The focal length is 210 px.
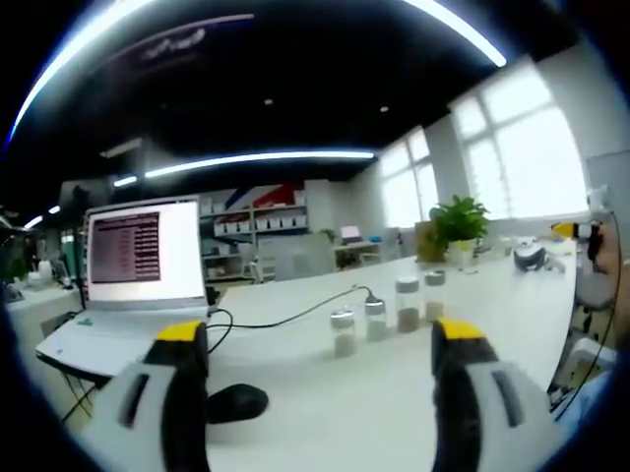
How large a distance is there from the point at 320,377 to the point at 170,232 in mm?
420

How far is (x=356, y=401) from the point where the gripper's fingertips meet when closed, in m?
0.226

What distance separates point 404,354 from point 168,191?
5.710 metres

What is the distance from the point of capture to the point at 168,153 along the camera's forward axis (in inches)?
108.44

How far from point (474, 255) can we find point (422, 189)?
2505 mm

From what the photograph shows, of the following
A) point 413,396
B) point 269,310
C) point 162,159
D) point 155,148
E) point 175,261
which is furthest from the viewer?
point 162,159

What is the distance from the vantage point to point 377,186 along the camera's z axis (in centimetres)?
456.0

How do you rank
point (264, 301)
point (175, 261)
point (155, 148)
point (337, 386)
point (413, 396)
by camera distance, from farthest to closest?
point (155, 148) → point (264, 301) → point (175, 261) → point (337, 386) → point (413, 396)

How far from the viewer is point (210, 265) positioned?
4756 mm

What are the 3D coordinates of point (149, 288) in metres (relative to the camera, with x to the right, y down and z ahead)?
(-0.360, 0.117, 0.307)

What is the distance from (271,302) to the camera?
2.513 feet

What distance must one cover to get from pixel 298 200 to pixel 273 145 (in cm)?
196.9

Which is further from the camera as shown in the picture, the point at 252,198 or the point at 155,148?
the point at 252,198

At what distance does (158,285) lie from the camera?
0.321 m

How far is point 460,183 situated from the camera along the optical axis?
2.355m

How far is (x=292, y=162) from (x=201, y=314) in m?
5.218

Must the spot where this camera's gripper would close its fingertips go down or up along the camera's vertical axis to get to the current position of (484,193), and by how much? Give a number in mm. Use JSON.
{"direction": "up", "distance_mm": 564}

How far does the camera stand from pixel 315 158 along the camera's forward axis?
509.1cm

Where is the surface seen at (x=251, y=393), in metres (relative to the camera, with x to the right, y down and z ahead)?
(-0.102, 0.238, 0.221)

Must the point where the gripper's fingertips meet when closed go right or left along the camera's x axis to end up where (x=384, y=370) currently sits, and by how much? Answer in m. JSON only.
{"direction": "right", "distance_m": 0.115}

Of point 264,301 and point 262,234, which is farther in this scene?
point 262,234

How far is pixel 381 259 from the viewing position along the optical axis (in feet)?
8.627

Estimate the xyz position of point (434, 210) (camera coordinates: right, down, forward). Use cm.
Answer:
(64.9, -12.6, 103.5)

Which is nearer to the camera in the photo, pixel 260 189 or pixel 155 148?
pixel 155 148

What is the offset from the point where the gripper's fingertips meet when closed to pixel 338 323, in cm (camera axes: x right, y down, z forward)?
(3.6, 11.9, 23.6)

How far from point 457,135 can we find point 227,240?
540.4 cm

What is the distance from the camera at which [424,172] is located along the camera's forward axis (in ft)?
10.231
